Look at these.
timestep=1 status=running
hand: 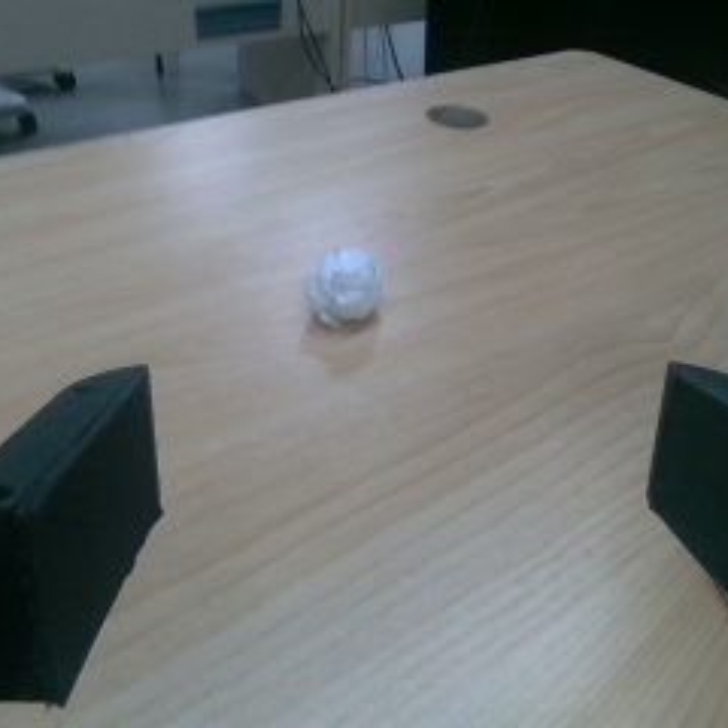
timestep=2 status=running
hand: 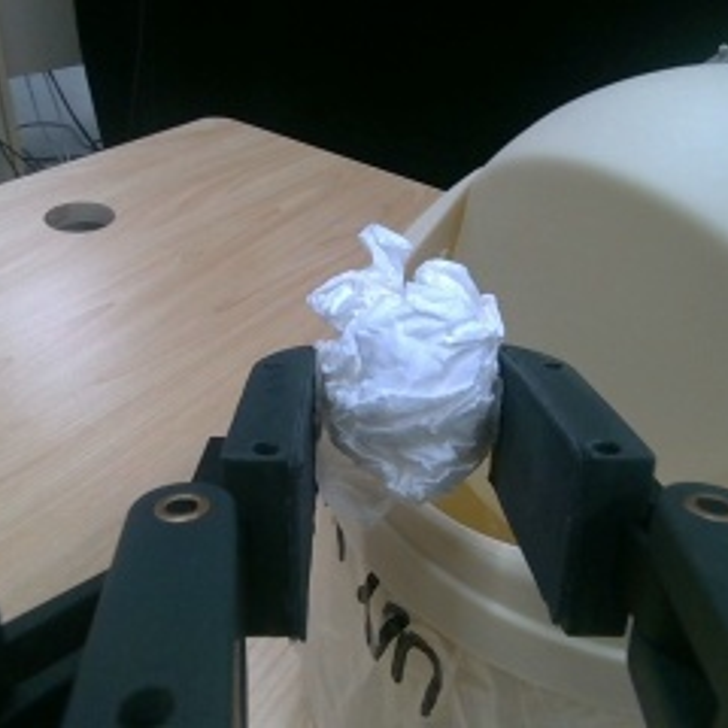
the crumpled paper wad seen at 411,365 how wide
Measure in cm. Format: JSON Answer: {"answer_cm": 3.6}
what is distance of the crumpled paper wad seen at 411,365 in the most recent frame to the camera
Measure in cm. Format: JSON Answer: {"answer_cm": 9.6}
